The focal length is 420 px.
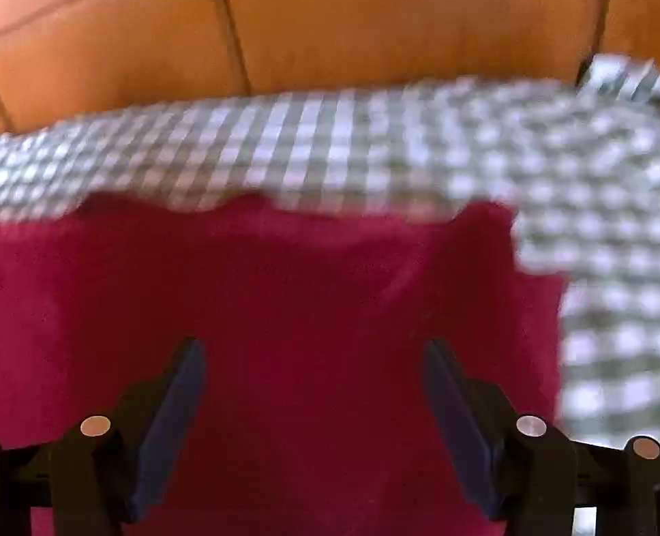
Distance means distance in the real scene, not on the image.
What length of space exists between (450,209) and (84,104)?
493 millimetres

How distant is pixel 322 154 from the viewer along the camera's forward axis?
30.6 cm

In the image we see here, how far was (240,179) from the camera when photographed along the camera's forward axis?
297 millimetres

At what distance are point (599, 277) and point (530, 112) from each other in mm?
171

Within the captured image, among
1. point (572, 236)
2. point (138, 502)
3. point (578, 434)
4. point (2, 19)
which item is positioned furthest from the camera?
point (2, 19)

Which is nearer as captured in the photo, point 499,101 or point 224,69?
point 499,101

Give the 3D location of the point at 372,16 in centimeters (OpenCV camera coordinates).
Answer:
(4.5, -25.3, 37.2)

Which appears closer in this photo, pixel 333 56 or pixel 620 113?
pixel 620 113

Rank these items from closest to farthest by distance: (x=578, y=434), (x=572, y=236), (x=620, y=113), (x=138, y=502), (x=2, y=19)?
(x=138, y=502)
(x=578, y=434)
(x=572, y=236)
(x=620, y=113)
(x=2, y=19)

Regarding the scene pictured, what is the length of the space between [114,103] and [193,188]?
11.15 inches

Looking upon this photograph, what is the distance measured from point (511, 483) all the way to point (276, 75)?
43.9 cm

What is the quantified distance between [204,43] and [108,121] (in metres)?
0.137

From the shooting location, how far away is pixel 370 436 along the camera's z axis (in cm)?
15.8

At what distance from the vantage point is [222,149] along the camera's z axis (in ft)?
1.081

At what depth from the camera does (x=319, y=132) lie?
324 mm

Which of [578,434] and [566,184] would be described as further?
[566,184]

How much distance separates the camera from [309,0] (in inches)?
14.14

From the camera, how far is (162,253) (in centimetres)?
22.0

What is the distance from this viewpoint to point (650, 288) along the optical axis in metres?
0.204

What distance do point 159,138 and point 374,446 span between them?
1.076 feet

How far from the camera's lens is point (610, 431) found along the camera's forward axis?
6.37 inches

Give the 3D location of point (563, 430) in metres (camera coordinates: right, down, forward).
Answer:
(0.112, 0.079, 0.169)

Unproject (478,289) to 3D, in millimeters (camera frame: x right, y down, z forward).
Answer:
(70, 11, 191)
